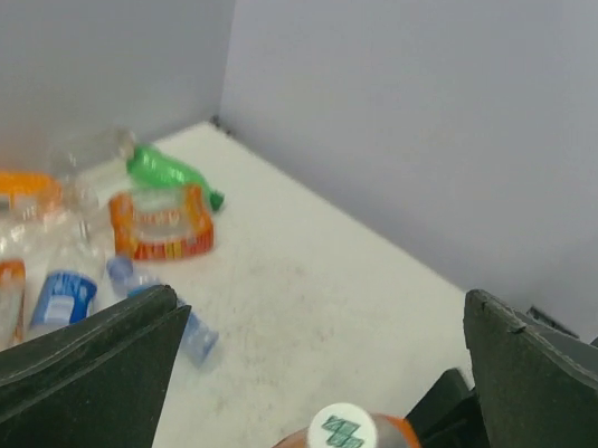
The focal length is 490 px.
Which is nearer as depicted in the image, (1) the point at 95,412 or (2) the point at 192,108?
(1) the point at 95,412

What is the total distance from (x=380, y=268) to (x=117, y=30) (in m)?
0.546

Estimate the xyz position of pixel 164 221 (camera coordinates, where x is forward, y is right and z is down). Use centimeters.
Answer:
(72.5, -19.4, -0.3)

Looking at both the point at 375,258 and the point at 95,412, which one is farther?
the point at 375,258

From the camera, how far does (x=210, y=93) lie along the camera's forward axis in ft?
3.257

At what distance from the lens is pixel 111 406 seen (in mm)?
107

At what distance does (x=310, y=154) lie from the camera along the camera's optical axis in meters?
0.962

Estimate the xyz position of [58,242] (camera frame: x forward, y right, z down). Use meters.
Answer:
(0.672, -0.321, 0.026)

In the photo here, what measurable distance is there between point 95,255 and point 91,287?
7.7cm

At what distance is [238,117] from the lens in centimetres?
102.7

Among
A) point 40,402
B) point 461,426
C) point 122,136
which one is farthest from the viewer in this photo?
point 122,136

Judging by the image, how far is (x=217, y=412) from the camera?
1.886 feet

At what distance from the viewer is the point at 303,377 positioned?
0.634m

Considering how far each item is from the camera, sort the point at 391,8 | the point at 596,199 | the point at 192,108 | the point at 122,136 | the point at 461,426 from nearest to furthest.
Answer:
the point at 461,426 → the point at 596,199 → the point at 391,8 → the point at 122,136 → the point at 192,108

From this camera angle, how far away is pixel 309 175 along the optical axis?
98.5 cm

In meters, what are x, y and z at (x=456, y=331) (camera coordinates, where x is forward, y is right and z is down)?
(0.737, 0.248, 0.168)

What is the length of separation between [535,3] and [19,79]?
68.2 cm

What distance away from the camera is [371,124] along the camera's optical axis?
850 millimetres

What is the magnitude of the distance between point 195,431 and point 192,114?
634mm

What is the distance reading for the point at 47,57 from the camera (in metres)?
0.670

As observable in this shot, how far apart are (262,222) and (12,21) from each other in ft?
1.412

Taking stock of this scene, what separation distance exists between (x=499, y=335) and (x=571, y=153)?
675 millimetres

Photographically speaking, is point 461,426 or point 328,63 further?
point 328,63
